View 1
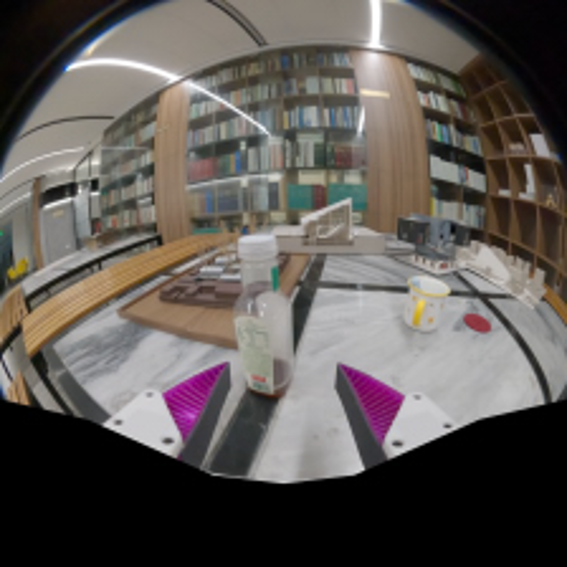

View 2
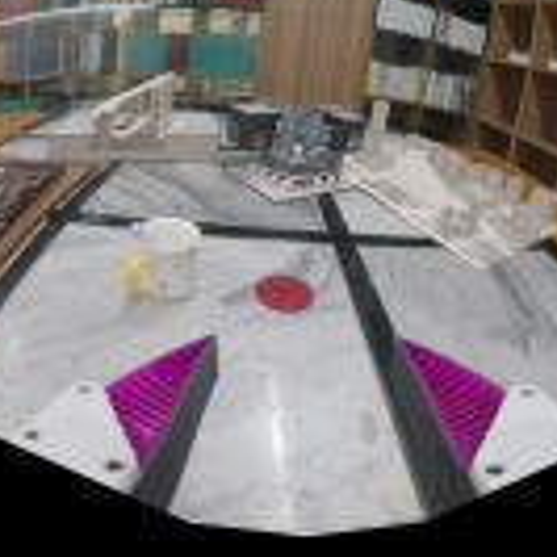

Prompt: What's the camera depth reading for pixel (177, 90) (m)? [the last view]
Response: 2.18

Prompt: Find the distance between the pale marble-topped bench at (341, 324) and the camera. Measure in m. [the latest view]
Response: 0.52

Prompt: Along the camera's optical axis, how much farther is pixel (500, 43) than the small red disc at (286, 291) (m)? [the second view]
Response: 1.36

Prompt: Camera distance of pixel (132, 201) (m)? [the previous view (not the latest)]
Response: 2.93

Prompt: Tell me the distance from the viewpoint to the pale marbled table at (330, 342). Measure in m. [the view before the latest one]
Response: 0.39

